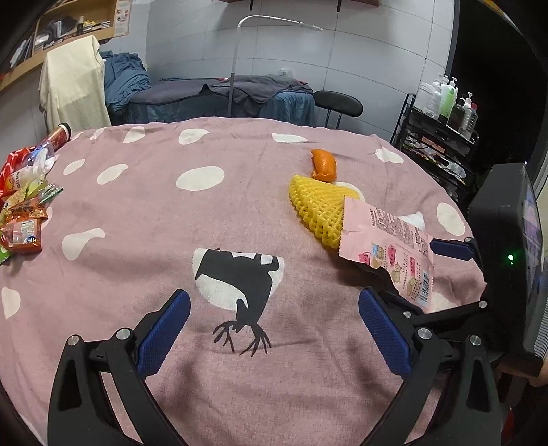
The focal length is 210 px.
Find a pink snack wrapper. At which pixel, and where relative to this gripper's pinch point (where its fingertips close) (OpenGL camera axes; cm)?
(394, 254), offset (11.3, 1.2, -4.5)

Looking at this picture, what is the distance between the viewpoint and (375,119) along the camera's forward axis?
1110 millimetres

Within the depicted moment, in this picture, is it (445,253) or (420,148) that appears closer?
(445,253)

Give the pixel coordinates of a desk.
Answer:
(240, 213)

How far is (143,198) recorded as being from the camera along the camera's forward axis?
0.242 meters

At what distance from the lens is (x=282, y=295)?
14.1 cm

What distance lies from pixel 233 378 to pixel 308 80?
5.115ft

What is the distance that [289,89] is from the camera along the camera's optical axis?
2.907ft

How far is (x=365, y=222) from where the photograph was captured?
191 mm

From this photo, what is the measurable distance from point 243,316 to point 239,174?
0.203m

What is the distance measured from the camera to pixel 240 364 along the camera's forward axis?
111 millimetres

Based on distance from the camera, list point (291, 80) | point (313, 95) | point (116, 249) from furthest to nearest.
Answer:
point (313, 95) → point (291, 80) → point (116, 249)

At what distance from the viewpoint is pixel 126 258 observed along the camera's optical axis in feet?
0.489

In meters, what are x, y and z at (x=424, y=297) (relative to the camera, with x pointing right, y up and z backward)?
(0.151, -0.068, -0.166)

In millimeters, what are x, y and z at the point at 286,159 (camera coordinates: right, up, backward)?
(17, 107, -307)

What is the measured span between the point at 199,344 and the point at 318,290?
0.093m

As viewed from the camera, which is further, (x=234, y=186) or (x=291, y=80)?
(x=291, y=80)

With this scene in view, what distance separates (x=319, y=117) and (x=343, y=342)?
1409mm

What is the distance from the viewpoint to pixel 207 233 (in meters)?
0.199
